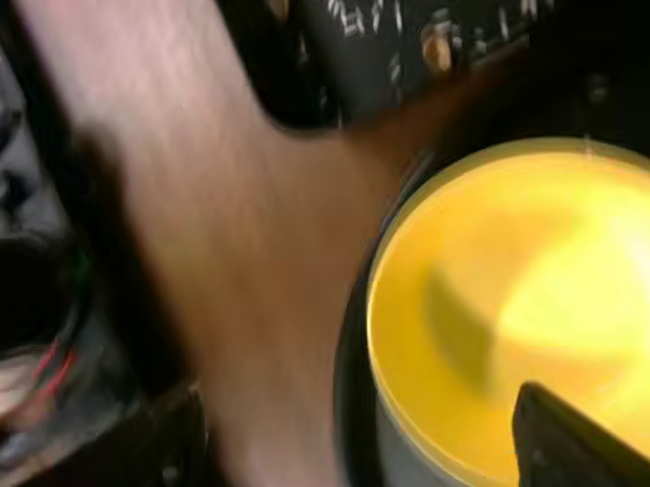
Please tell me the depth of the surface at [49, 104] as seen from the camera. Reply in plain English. The surface at [49, 104] appears at a camera distance of 27.8 cm.
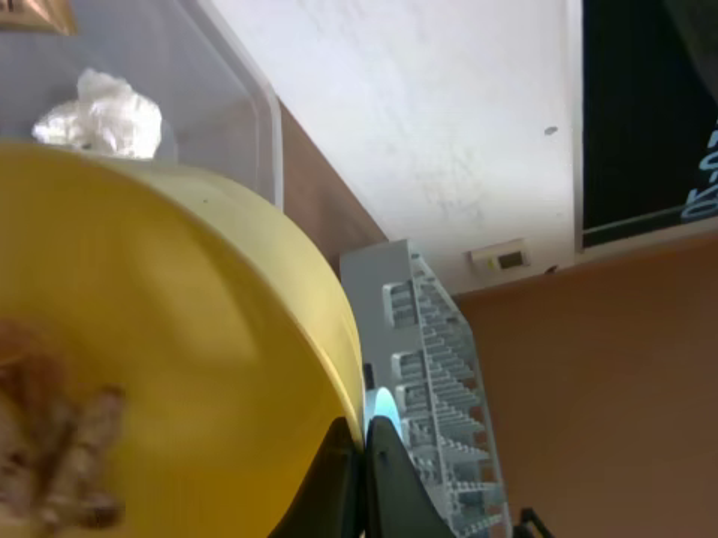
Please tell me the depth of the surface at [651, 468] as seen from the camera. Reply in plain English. The surface at [651, 468] appears at a camera distance of 96.8 cm.
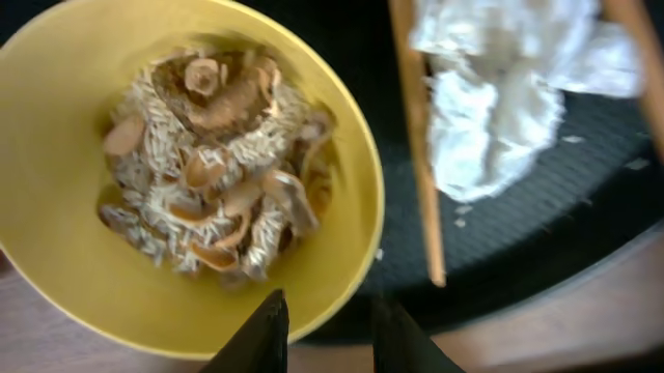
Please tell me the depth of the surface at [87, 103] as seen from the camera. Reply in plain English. The surface at [87, 103] appears at a camera distance of 11.3 cm.
